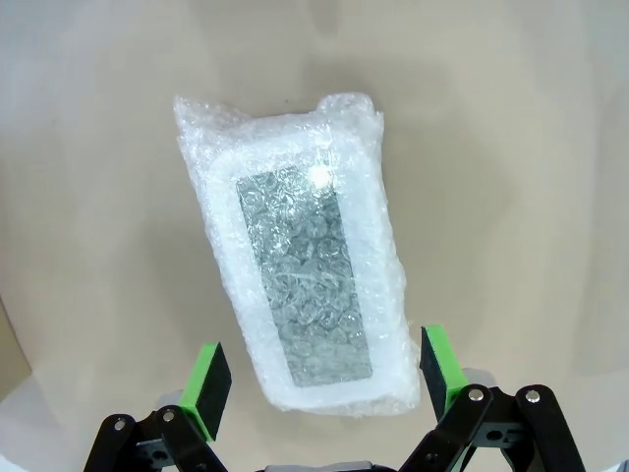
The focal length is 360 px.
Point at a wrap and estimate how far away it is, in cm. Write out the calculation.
Position in the image: (306, 266)
Edges: (220, 265), (392, 241)
Apparent size = √((392 - 220)² + (265 - 241)²) = 174 px
True size ≈ 7.6 cm
Distance from the camera = focal length × true size / apparent size = 360 × 7.6 / 174 = 15.7 cm
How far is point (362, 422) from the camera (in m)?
0.244
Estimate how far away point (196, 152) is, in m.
0.143
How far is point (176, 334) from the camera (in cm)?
23.1
